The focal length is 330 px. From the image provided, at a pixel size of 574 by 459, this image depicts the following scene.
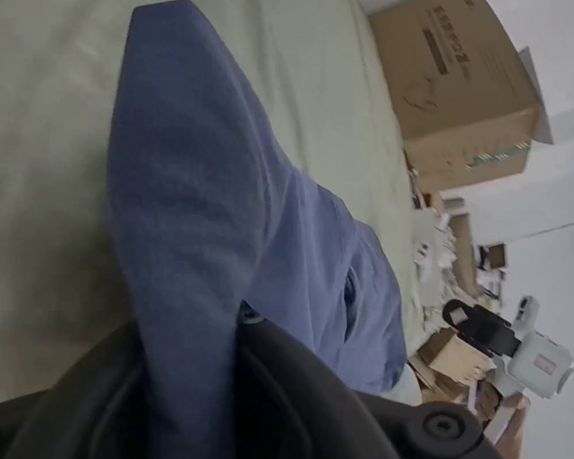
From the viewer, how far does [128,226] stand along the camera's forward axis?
0.08m

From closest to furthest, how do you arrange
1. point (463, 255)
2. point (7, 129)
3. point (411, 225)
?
point (7, 129) < point (411, 225) < point (463, 255)

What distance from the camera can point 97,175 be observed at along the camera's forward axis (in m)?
0.11

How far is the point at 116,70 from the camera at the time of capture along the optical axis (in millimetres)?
116

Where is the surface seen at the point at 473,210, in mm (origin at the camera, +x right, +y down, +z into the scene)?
(1730, -97, 2775)

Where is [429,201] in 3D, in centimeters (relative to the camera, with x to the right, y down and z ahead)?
(65.9, -10.4, 144.3)

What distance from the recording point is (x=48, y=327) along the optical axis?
87 mm

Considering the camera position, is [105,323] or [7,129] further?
[105,323]

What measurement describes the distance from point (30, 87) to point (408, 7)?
139.9cm

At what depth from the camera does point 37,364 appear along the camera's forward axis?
3.21 inches

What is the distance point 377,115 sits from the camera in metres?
0.66

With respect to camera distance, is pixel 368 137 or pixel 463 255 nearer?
pixel 368 137

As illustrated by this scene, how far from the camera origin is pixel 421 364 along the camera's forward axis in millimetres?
1404

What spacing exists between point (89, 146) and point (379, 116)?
2.238 ft

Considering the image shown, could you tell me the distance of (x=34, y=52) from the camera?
0.08m

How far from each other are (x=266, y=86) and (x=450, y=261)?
3.455 ft

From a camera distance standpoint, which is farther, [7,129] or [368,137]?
[368,137]

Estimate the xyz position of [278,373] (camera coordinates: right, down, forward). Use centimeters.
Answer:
(0.0, 3.5, 7.6)

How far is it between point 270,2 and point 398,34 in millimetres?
1037

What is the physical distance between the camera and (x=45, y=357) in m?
0.09

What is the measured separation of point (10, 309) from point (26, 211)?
0.03 metres

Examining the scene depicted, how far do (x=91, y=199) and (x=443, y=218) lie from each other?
1060mm

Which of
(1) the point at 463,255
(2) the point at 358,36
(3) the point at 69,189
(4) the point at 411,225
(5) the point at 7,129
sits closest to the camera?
(5) the point at 7,129
